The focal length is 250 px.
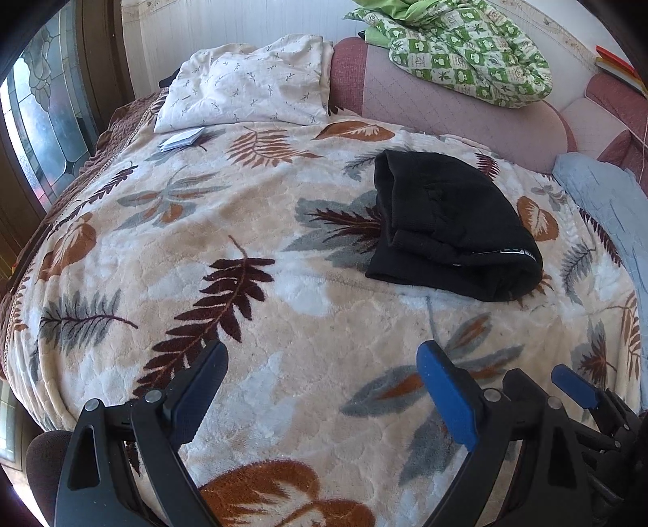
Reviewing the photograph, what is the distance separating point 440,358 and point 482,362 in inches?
4.58

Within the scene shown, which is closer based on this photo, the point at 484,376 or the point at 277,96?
the point at 484,376

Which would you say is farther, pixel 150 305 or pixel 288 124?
pixel 288 124

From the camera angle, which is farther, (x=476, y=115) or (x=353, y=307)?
(x=476, y=115)

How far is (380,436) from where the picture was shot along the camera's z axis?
136mm

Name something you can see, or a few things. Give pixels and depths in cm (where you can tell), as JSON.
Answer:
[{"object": "leafy blanket", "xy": [284, 251], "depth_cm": 22.4}, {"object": "black pants", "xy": [450, 227], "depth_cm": 18.4}, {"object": "pillow", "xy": [247, 93], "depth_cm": 38.8}, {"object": "green quilt", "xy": [466, 53]}]

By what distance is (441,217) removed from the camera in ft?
0.62

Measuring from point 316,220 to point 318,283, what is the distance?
86 mm

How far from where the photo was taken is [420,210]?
195mm

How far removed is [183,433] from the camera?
0.06m

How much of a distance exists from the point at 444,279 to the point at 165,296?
0.774 ft

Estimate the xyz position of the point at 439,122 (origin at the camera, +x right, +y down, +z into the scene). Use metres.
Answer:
(0.272, -0.351, 0.460)

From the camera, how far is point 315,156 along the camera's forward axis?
1.125 feet

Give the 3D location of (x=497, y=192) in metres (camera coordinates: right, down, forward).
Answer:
(0.190, -0.086, 0.211)

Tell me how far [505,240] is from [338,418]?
0.19 meters

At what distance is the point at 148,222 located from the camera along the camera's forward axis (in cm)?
24.3

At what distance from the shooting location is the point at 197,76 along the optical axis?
400mm

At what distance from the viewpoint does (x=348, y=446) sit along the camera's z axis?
0.432 ft
